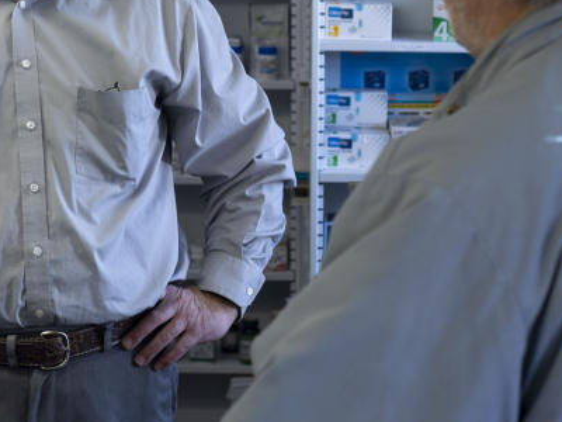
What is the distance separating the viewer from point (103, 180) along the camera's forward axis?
2.27 m

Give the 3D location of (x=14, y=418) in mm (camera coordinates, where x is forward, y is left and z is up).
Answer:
(2193, 419, -328)

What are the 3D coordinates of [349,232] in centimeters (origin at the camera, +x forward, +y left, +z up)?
(114, -5, -2)

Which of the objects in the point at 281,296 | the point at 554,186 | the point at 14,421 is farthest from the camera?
the point at 281,296

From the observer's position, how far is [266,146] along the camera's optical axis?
251cm

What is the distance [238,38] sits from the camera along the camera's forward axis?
5.14 meters

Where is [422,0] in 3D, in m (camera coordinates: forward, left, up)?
(4.17, -0.42, 0.62)

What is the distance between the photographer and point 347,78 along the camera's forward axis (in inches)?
162

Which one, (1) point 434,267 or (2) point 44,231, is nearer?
(1) point 434,267

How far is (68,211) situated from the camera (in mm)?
2196

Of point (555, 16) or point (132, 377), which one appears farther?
point (132, 377)

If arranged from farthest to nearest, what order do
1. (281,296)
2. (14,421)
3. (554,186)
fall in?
(281,296), (14,421), (554,186)

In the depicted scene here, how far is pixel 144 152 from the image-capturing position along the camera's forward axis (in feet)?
7.55

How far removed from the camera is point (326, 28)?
4.01 m

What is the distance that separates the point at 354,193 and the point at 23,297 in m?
1.12

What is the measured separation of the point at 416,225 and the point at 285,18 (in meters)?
4.16

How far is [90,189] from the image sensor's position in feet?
7.37

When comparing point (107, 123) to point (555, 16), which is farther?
point (107, 123)

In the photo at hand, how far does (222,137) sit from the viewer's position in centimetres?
246

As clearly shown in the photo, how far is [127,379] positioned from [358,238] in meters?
1.23

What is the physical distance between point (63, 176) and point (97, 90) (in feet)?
0.51

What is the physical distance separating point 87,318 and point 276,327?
1.10 meters

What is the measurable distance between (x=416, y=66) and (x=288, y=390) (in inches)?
124
